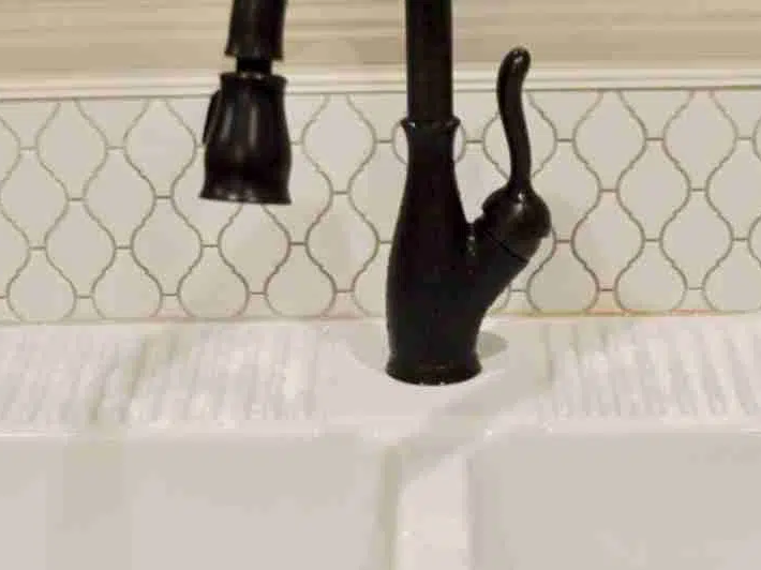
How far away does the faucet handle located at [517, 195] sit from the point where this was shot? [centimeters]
around 171.1 centimeters
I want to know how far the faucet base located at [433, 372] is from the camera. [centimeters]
around 177.3 centimeters
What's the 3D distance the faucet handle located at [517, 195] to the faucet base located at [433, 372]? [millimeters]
around 132 millimeters
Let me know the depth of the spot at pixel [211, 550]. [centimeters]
around 175.9 centimeters
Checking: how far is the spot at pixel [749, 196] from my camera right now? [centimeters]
around 185.1 centimeters
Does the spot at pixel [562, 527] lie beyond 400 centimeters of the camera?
nope
